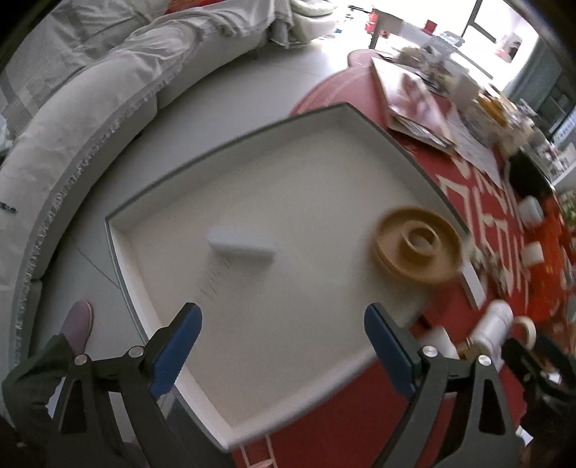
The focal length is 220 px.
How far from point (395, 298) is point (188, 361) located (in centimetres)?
17.9

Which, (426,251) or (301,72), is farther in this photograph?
(301,72)

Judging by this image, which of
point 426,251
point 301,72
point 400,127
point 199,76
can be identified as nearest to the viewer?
point 426,251

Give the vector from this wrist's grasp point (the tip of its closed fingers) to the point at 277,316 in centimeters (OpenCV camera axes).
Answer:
(-0.4, 1.9, 3.1)

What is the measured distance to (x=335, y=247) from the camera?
0.604 ft

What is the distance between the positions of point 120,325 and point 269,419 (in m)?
0.663

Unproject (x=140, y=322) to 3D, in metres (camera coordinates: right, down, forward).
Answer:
(-0.101, 0.055, 0.128)

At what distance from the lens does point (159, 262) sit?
0.560ft

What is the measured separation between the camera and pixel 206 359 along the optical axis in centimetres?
14.7

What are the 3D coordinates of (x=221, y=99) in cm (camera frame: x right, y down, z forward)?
(-30.5, -73.4, 90.8)

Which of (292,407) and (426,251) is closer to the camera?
(292,407)

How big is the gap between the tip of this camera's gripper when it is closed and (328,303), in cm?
5.3

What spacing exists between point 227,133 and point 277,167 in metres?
0.762

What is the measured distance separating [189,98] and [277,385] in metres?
1.259

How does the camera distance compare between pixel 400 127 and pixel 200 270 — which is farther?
pixel 400 127

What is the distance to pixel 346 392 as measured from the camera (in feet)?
0.476

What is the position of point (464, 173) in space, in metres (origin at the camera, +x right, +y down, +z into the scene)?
(0.289, -0.114, 0.247)

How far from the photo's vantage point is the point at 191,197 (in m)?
0.194

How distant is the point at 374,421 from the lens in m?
0.135

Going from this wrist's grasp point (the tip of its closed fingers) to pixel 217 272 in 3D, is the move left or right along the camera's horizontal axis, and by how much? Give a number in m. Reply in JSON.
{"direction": "left", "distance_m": 0.052}

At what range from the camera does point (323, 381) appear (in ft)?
0.458

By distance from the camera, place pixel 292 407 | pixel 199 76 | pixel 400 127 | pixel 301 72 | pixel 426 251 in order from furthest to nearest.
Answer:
pixel 301 72 → pixel 199 76 → pixel 400 127 → pixel 426 251 → pixel 292 407

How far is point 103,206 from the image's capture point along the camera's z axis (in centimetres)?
65.9

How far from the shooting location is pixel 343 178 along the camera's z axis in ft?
0.693

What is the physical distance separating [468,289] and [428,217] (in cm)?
9.9

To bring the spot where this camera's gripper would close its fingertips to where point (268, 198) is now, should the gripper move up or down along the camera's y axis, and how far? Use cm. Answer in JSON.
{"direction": "up", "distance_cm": 7.8}

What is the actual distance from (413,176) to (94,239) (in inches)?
37.17
